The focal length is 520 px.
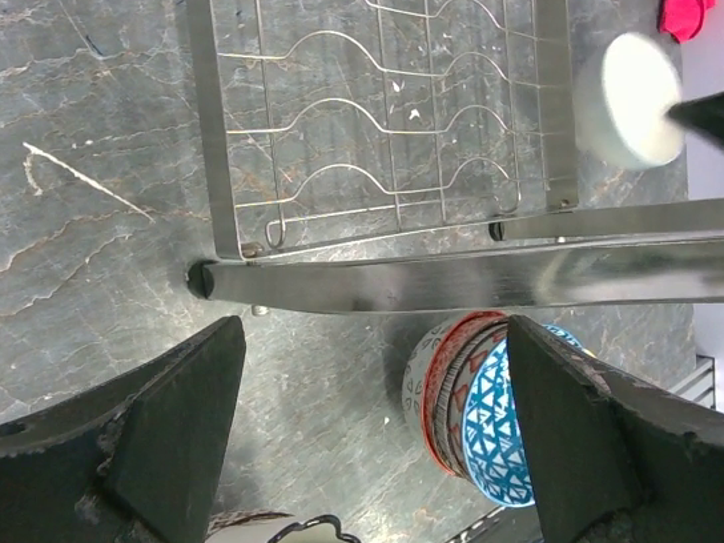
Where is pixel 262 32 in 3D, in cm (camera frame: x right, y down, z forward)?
(-6.1, -14.8, 31.7)

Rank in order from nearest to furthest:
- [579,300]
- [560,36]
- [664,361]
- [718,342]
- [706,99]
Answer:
[579,300] → [560,36] → [706,99] → [664,361] → [718,342]

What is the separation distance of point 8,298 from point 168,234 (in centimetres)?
8.0

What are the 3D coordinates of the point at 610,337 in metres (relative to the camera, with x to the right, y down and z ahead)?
(0.282, 0.075, 0.580)

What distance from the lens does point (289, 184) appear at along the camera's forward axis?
1.093 feet

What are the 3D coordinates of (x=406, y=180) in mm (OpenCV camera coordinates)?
(34, -69, 391)

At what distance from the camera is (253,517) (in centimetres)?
26.5

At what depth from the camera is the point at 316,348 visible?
1.149ft

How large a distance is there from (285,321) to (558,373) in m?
0.250

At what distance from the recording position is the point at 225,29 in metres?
0.304

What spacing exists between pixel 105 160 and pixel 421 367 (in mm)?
223

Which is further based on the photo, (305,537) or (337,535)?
(337,535)

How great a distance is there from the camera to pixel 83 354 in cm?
26.9

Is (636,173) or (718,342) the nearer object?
(636,173)

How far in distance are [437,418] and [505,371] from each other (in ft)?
0.177

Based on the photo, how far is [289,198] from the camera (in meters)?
0.333

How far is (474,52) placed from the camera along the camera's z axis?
43.0 cm

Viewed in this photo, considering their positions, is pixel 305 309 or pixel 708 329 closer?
pixel 305 309

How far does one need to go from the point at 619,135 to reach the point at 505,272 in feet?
1.101

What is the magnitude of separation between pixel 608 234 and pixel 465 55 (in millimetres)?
187

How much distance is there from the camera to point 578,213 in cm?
39.0

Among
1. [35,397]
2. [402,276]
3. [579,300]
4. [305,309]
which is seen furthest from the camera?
[35,397]

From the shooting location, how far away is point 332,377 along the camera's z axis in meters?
0.360
